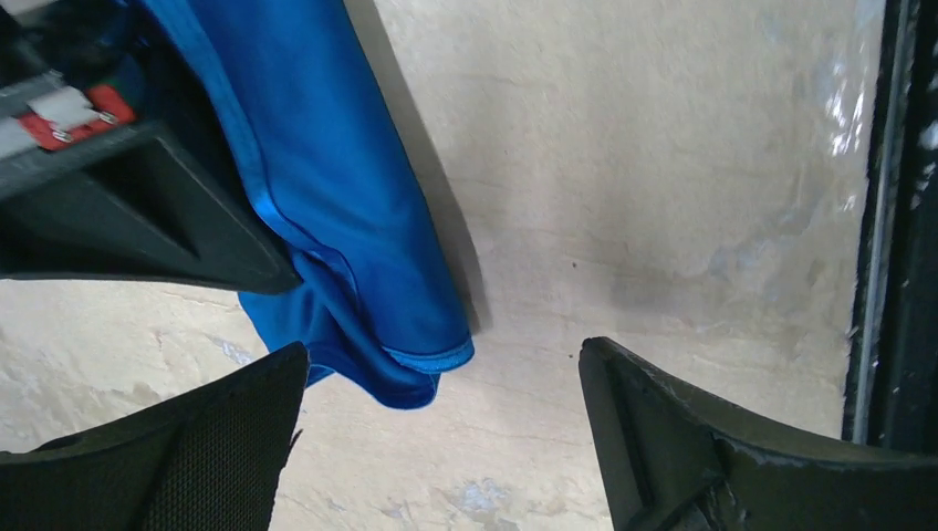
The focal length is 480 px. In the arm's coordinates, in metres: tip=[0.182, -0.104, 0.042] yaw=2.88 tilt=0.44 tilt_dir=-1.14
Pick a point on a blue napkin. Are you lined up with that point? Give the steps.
Blue napkin: pixel (271, 52)
Spot straight below the gripper: (481, 295)
Error right in the picture ≈ -0.061 m
Error up in the picture ≈ 0.082 m
Picture right, in the arm's axes = (cos(yaw), sin(yaw)) = (cos(2.88), sin(2.88)) = (-0.966, 0.259)
Picture up, in the arm's axes = (-sin(yaw), cos(yaw)) = (-0.259, -0.966)
Move = error right × picture right + error up × picture up = -0.061 × (-0.966, 0.259) + 0.082 × (-0.259, -0.966) = (0.038, -0.095) m
Goal = tip + move = (0.182, -0.104) + (0.038, -0.095) = (0.220, -0.199) m
Length of the move = √(0.038² + (-0.095)²) = 0.102 m
Lined up (within 0.02 m)? 0.102 ≥ 0.02, so no
